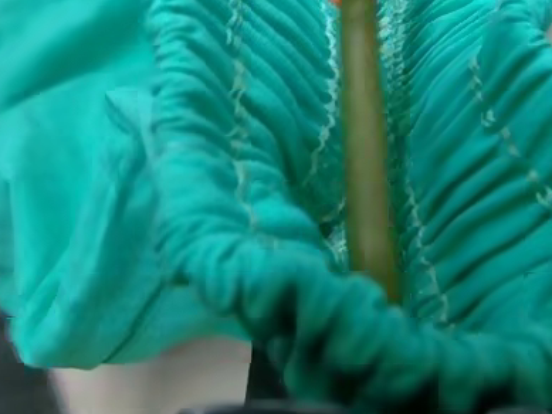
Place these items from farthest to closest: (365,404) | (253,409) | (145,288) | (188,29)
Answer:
(145,288) → (188,29) → (365,404) → (253,409)

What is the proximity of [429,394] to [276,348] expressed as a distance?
0.081 feet

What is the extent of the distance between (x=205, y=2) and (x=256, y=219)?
0.048m

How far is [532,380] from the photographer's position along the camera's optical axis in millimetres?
84

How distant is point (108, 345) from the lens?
179mm

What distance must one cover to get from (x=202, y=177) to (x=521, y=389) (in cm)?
6.5

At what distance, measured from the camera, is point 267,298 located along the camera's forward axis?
9.0 centimetres

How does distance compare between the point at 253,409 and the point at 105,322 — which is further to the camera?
the point at 105,322

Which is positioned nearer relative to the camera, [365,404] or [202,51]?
[365,404]

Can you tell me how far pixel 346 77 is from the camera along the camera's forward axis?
0.113 m

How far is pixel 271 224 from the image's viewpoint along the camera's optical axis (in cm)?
10.4

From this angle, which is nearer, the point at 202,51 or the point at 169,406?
the point at 202,51

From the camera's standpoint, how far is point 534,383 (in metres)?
0.084

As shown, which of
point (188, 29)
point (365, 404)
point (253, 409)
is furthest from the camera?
point (188, 29)

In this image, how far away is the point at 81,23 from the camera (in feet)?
0.666

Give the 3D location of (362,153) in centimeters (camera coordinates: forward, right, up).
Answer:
(10.9, 1.7, 1.1)

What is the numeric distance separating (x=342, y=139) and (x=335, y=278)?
0.033 m

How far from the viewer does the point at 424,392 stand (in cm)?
8.3

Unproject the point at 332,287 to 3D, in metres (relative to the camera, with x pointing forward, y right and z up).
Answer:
(0.089, 0.009, -0.012)

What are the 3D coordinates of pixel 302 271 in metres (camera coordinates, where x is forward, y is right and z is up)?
(0.091, 0.005, -0.010)

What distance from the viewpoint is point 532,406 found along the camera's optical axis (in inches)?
3.24

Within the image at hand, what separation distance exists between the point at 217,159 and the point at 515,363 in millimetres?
64

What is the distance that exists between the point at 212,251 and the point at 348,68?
0.154 feet
